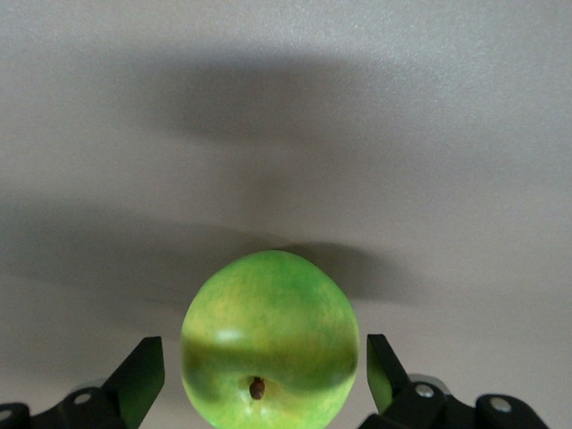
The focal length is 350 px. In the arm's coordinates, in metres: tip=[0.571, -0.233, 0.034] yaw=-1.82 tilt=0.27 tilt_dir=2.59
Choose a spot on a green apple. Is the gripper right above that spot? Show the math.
Green apple: pixel (271, 334)
Where the gripper would land: (265, 341)
Gap right in the image ≈ 0.005 m
Gap up in the image ≈ 0.024 m
Image right, in the arm's axes = (cos(yaw), sin(yaw)) = (cos(-1.82), sin(-1.82)) = (-0.247, -0.969)
Image up, in the arm's axes = (-sin(yaw), cos(yaw)) = (0.969, -0.247)
Move = gap right × image right + gap up × image up = 0.005 × (-0.247, -0.969) + 0.024 × (0.969, -0.247) = (0.022, -0.011) m
Target = tip + move = (0.571, -0.233) + (0.022, -0.011) = (0.593, -0.244) m
Length of the move = √(0.022² + (-0.011)²) = 0.025 m
Lined up (within 0.02 m)? 0.025 ≥ 0.02, so no
